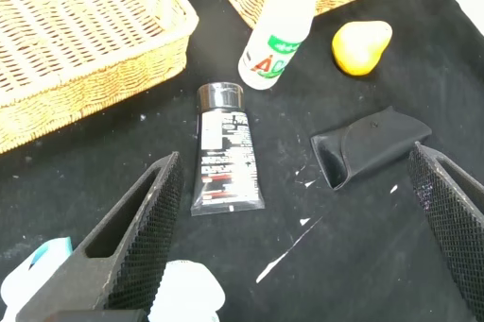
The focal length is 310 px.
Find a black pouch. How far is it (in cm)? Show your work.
Position in the image: (357, 147)
Endpoints: (360, 119), (383, 164)
Apparent size = √((383 - 360)² + (164 - 119)²) = 51 px
Real size ≈ 6.4 cm
Depth = focal length · real size / apparent size = 310 · 6.4 / 51 = 38.9 cm
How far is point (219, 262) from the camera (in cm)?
28.7
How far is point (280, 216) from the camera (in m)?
0.327
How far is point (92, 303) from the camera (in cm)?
6.2
